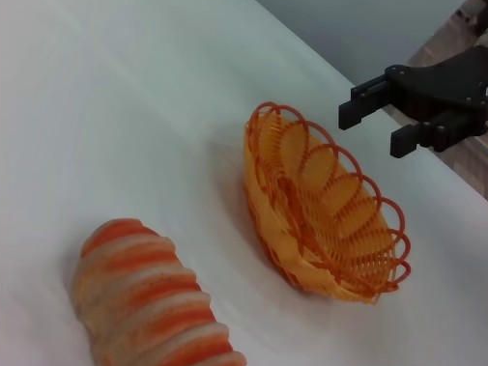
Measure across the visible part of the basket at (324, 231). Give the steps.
Actual span ≈ 14.5 cm
Edge pixels: (244, 135), (387, 291)
Apparent span = sqrt((387 - 244)^2 + (291 - 135)^2) = 212 px
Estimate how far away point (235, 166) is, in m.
0.47
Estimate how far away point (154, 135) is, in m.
0.43
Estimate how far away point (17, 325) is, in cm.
26.4
